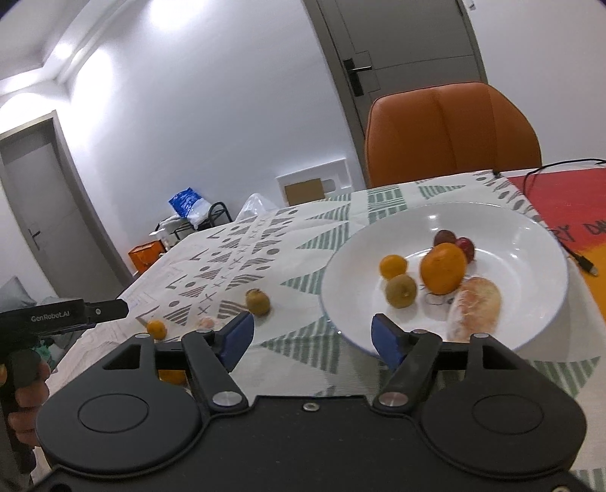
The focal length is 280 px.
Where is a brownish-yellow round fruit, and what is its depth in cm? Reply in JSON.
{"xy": [400, 289], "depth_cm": 21.0}
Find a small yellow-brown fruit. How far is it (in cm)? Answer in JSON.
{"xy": [156, 328], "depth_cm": 28.7}
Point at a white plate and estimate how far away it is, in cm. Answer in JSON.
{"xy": [518, 255], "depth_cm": 19.5}
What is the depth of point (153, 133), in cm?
172.5
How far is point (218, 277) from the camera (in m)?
0.373
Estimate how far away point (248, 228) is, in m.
0.507
